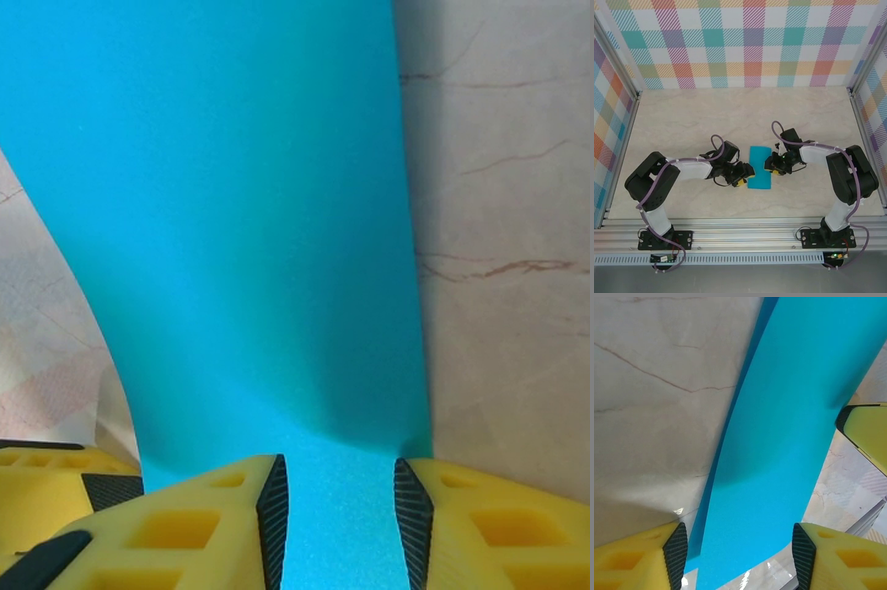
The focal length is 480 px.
Q1. To get the paper at 234,209 straight ahead of the gripper, up or down in its camera view?
A1. Up.

Q2. How far ahead of the fingertips, in the direction they point, is the paper at 234,209? Roughly is fine. Spell it out.
A2. Eighteen millimetres.

Q3. Where does the paper at 234,209 sit laterally compared with the fingertips? Roughly is fine. Spell it out.
A3. Left: twenty millimetres.

